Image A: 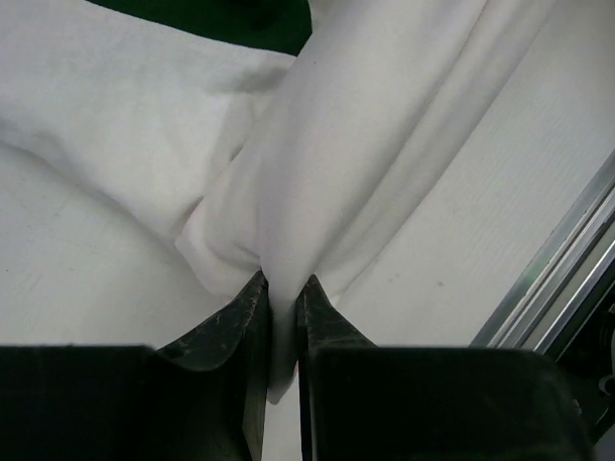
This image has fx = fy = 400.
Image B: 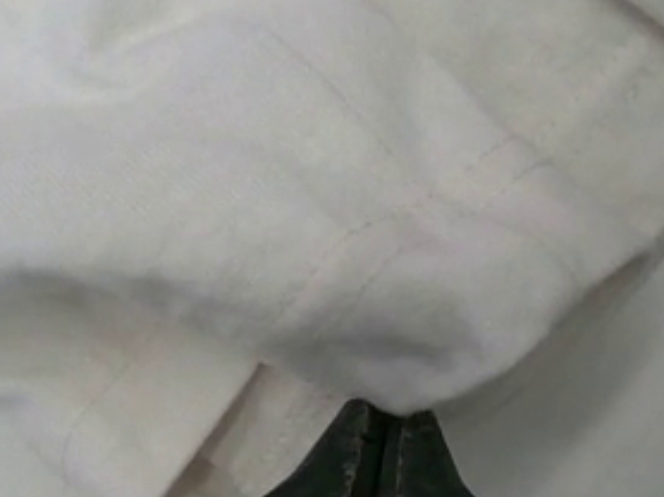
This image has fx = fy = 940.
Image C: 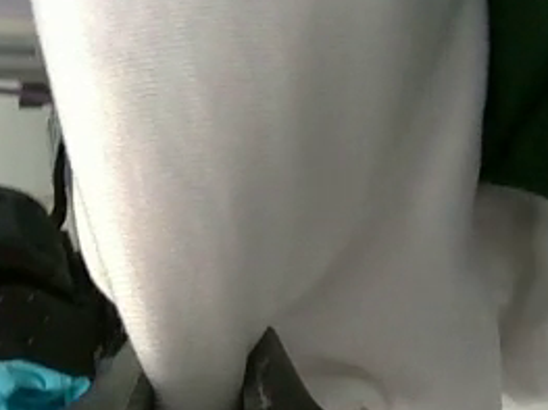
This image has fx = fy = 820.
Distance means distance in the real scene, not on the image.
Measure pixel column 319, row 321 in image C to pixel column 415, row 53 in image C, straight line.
5.2 cm
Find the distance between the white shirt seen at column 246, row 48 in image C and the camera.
12.0 cm
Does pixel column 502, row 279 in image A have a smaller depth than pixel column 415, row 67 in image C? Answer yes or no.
no
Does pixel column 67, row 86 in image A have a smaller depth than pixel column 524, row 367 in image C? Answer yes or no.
yes
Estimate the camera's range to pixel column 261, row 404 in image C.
10.1 cm
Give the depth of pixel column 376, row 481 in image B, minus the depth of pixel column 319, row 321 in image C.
-4.6 cm
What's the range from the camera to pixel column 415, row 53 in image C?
14.5 cm
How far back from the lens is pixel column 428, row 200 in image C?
15.5 cm
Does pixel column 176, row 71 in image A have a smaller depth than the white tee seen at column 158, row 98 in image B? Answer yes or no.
no
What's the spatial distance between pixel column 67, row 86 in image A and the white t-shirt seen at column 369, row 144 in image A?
13.5 cm
